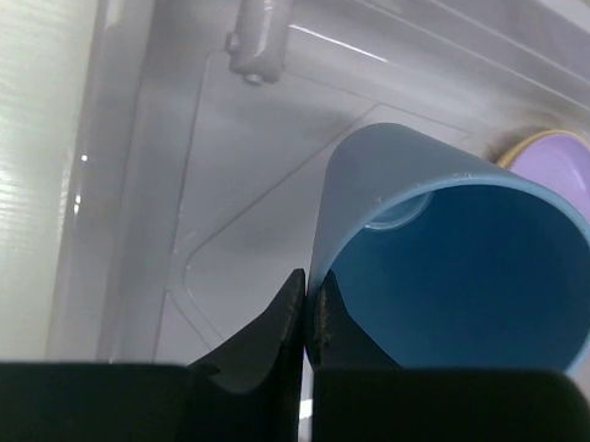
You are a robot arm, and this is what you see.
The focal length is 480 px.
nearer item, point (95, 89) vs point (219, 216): point (95, 89)
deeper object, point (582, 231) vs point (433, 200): point (433, 200)
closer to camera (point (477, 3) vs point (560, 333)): point (560, 333)
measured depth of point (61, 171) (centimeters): 25
